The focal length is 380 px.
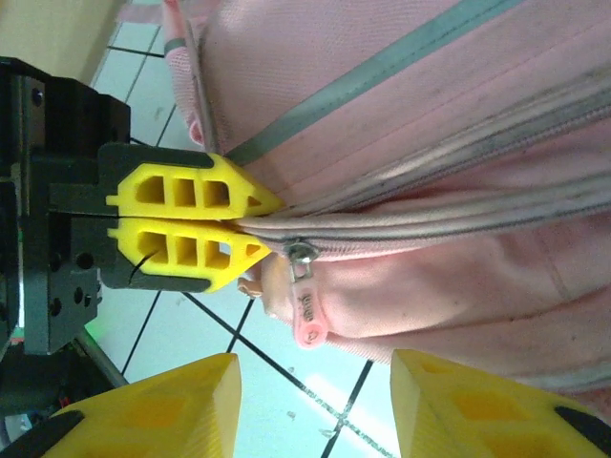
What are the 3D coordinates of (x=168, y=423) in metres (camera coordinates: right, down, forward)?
(-0.023, 0.032, 0.063)

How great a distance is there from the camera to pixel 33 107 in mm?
131

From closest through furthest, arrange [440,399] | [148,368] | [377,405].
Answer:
[440,399], [377,405], [148,368]

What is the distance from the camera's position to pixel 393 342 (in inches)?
5.54

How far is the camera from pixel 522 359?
122 millimetres

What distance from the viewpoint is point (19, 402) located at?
329mm

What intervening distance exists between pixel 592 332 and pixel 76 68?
0.67m

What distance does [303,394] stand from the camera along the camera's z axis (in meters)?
0.24

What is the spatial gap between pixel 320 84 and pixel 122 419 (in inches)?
5.48

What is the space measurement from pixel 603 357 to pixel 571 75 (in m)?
0.09

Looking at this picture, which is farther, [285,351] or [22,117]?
[285,351]

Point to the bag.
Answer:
(431,142)

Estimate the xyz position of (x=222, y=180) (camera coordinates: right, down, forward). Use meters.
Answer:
(-0.032, -0.020, 0.145)

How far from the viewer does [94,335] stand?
1.235 feet

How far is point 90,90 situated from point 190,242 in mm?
78

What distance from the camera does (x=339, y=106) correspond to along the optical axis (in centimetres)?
15.3

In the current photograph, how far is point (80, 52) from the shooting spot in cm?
54.7

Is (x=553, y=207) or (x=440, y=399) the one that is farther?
(x=553, y=207)
